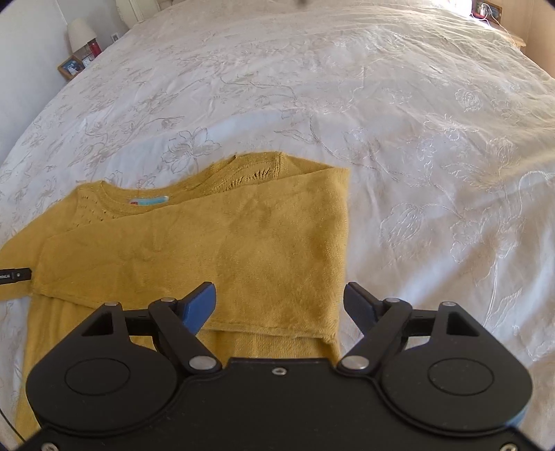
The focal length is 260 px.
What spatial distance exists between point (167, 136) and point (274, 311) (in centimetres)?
28.0

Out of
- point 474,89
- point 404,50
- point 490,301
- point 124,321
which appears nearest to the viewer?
point 124,321

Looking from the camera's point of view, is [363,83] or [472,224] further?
[363,83]

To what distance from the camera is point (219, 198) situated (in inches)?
9.73

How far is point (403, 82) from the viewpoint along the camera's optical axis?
12.51 inches

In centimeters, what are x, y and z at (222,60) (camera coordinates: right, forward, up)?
(-12.7, 46.0, 35.8)

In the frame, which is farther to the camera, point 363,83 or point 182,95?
point 182,95

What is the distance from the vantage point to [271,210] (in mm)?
232

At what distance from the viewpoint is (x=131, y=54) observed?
0.708 meters

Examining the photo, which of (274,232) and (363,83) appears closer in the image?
(274,232)

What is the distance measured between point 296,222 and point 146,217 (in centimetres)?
16.5

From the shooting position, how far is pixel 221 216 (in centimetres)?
23.7

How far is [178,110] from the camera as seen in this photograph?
1.180ft

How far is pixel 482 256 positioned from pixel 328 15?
77.3cm

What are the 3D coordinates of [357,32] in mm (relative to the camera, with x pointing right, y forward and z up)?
(180, 461, 458)

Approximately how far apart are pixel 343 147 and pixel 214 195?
0.144 meters

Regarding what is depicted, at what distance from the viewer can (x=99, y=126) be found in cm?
41.4

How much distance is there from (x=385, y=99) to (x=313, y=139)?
0.133 meters

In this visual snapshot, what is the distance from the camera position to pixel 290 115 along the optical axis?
302mm

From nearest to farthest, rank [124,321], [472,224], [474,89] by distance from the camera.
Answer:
[124,321] < [472,224] < [474,89]

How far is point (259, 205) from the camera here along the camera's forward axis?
236 millimetres

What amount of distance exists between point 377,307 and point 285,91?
33.4 centimetres

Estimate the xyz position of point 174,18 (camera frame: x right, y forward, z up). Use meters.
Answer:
(-0.501, 0.836, 0.978)
